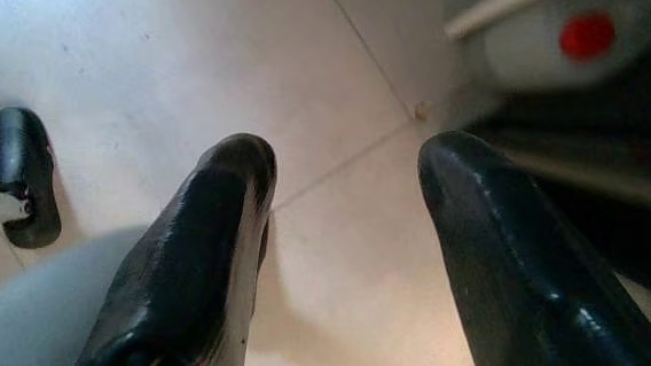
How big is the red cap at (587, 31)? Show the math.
Actual span: about 4.6 cm
Endpoints: (587, 13), (587, 60)
Apparent span = 60 - 13 = 47 px
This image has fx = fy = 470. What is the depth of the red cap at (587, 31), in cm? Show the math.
Depth = focal length * actual span / apparent span = 470 * 4.6 / 47 = 46.0 cm
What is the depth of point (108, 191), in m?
0.657
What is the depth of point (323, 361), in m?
0.708
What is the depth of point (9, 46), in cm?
63.3
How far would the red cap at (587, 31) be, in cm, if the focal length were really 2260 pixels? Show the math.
Depth = focal length * actual span / apparent span = 2260 * 4.6 / 47 = 221.2 cm
